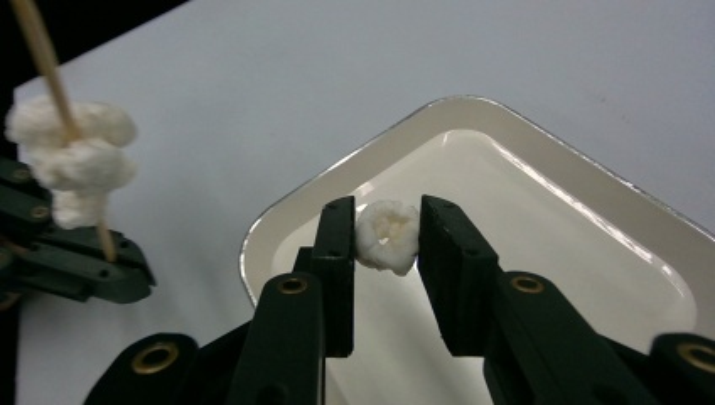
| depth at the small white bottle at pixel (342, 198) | not in this picture |
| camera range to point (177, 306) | 7.2 inches |
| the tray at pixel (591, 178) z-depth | 6.0 inches |
